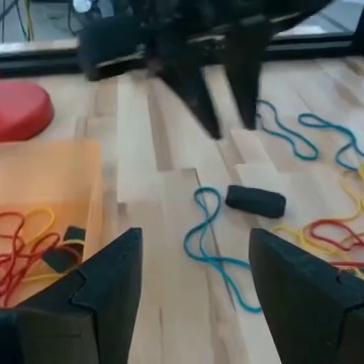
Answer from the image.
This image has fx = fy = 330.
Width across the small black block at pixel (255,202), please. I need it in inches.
Approximately 1.0 inches.
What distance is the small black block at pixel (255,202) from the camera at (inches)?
I'd estimate 11.9 inches.
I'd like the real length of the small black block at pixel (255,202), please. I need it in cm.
5.3 centimetres or so.
